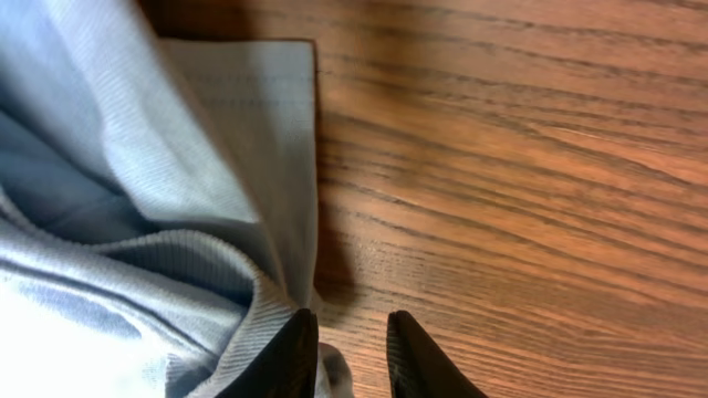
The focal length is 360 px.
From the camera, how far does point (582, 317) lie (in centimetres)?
13.8

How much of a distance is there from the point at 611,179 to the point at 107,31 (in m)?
0.152

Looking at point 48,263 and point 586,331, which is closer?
point 48,263

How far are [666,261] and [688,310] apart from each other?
0.088 ft

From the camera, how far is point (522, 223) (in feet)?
0.398

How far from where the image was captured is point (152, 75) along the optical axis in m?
0.098

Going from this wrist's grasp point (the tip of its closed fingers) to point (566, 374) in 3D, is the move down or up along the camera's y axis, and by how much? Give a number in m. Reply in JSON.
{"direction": "down", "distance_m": 0.041}

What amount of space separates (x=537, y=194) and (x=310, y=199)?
0.244 feet

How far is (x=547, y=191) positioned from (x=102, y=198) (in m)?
0.147

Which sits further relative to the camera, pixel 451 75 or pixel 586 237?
pixel 586 237

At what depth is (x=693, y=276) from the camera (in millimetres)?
127

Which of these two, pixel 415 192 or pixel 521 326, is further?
pixel 521 326

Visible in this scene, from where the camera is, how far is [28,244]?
114mm

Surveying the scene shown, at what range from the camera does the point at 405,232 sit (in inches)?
4.96

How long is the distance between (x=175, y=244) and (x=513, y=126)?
0.369 feet

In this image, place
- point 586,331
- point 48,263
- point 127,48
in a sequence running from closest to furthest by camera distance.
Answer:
1. point 127,48
2. point 48,263
3. point 586,331

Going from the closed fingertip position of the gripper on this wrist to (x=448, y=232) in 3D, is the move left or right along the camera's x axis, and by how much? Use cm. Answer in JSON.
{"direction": "right", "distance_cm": 3.4}

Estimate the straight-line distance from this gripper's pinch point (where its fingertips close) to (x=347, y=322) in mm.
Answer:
55

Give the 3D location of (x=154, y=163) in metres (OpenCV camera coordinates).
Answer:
(-0.059, -0.010, 0.108)

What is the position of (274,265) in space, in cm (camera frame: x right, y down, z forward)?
(-2.6, 2.3, 12.2)

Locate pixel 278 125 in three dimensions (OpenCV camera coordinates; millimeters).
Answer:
(-22, -22, 110)

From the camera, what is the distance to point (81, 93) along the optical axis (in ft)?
0.342

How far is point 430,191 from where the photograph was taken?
0.118 metres

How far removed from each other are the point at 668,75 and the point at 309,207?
110 millimetres

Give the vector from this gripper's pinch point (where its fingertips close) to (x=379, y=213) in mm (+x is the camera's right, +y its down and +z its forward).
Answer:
(10, -29, 28)

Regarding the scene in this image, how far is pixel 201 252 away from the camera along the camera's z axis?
117mm

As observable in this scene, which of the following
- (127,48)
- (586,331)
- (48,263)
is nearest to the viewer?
(127,48)
